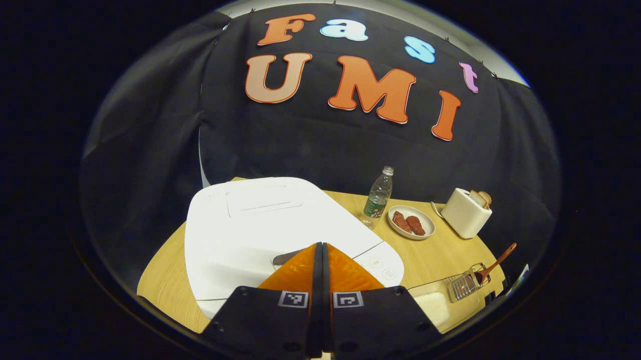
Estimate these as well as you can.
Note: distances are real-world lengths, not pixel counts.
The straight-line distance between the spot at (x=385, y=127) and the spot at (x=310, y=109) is 33.2 centimetres.
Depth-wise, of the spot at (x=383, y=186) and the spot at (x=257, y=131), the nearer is the spot at (x=383, y=186).
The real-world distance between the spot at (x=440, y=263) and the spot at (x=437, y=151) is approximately 60.8 centimetres.
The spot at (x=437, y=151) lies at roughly 63.8 centimetres from the camera.
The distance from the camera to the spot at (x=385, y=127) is 61.9 centimetres.
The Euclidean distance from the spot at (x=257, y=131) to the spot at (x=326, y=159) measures 35.9 centimetres.
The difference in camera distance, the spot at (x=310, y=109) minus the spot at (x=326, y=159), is -10.2 centimetres.
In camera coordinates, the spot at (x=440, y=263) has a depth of 31.5 centimetres.
